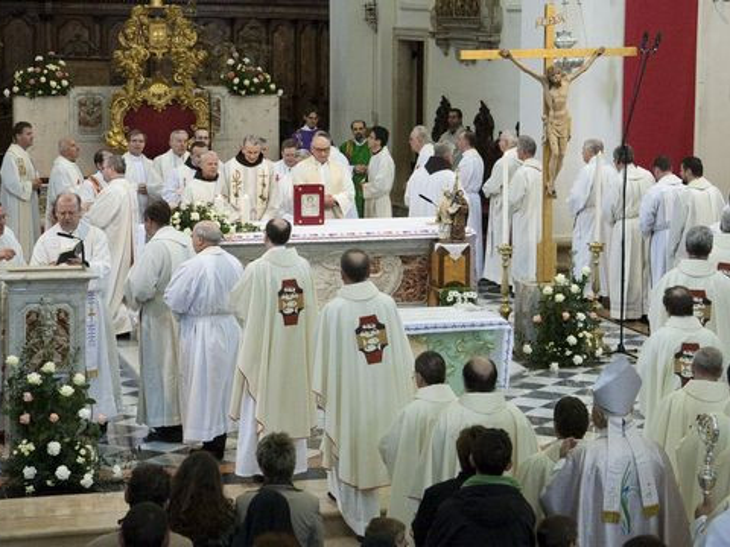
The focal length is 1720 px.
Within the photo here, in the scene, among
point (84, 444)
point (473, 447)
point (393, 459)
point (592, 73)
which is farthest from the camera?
point (592, 73)

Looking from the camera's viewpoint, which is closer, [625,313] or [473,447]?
[473,447]

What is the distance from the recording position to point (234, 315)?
10.3 m

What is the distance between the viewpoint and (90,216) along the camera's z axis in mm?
14004

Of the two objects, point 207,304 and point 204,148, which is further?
point 204,148

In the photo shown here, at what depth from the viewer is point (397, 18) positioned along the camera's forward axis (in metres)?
23.9

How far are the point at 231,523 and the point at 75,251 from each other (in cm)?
397

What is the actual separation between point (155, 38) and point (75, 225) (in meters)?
7.39

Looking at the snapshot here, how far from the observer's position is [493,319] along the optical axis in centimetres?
1061

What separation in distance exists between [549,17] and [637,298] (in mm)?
3549

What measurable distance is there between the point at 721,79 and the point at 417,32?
8.01 m

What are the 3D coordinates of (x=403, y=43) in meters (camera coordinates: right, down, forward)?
(0.55, -3.24, 24.18)

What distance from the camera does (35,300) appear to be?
9.79 m

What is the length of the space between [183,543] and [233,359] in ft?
14.5

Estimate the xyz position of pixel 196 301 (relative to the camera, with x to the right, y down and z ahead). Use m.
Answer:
(-1.00, 0.17, 10.30)

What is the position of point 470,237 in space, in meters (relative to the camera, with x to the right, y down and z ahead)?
(0.82, -0.28, 13.31)

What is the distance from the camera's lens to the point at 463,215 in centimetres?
1311

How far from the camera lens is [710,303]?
33.9 ft

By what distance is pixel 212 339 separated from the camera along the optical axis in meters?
10.4

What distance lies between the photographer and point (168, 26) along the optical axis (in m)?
17.9

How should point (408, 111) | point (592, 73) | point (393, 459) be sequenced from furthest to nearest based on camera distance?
1. point (408, 111)
2. point (592, 73)
3. point (393, 459)

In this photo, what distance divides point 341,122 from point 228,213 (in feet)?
35.9

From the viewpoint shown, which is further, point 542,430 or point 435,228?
point 435,228
